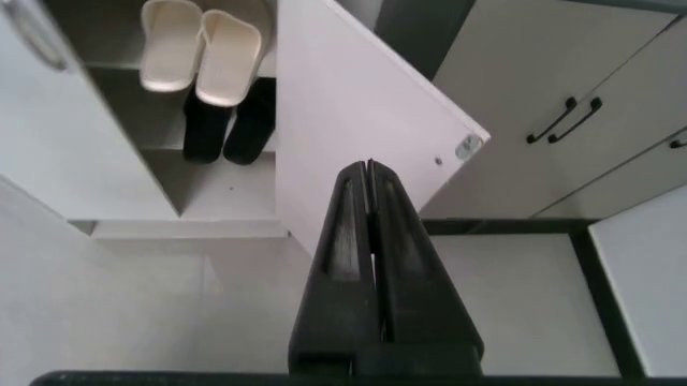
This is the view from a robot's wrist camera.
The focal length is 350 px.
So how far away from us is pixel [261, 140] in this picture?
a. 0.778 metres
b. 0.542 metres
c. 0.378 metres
a.
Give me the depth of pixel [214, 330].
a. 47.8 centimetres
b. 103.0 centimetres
b.
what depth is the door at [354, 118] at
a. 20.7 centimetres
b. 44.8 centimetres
b.
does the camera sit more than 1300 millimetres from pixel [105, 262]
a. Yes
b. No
b.
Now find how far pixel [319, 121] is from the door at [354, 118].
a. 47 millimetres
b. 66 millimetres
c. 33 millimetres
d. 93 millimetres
d.
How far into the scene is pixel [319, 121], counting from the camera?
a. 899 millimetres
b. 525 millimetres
b.
